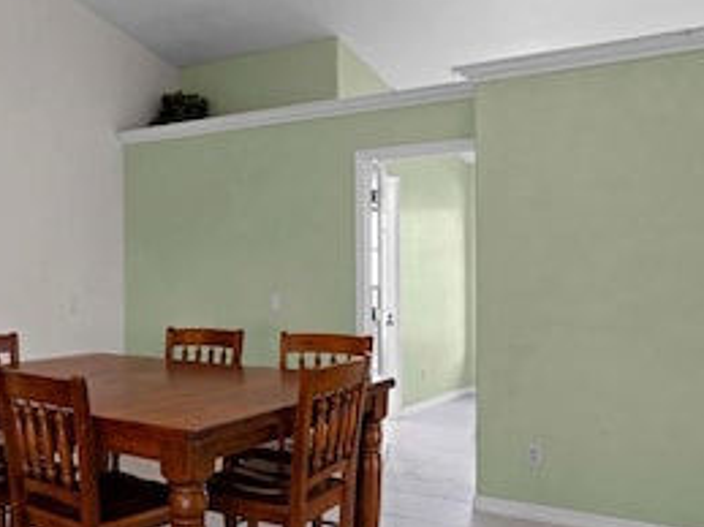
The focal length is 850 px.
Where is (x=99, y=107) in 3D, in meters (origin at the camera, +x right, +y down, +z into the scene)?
(-1.87, -1.15, 6.00)

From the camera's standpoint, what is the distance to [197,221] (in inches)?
239

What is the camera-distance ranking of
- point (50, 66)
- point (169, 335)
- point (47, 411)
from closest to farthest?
1. point (47, 411)
2. point (169, 335)
3. point (50, 66)

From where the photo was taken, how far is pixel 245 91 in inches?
259

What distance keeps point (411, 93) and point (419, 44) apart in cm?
119

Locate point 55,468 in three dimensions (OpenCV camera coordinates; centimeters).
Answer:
(-86, 60, 235)

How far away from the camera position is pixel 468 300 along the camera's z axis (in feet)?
29.0

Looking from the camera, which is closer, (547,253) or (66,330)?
(547,253)

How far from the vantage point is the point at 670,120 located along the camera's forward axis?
414 cm

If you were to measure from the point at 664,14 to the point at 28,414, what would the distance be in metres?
4.96

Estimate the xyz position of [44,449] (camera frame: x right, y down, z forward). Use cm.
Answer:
(-90, 54, 236)

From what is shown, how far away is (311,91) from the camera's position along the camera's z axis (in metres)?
6.35

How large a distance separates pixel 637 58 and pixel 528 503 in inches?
88.2

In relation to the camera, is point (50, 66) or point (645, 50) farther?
point (50, 66)

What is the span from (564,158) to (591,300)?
2.32ft

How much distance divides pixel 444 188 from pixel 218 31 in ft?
9.42

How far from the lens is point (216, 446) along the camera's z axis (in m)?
2.40

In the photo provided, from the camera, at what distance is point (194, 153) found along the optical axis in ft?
19.9

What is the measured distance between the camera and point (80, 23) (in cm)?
580

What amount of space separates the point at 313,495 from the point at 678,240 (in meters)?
2.29

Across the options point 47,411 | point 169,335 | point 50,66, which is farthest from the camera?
point 50,66

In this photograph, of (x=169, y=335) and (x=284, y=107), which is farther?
(x=284, y=107)

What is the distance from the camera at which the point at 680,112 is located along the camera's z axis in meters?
4.11
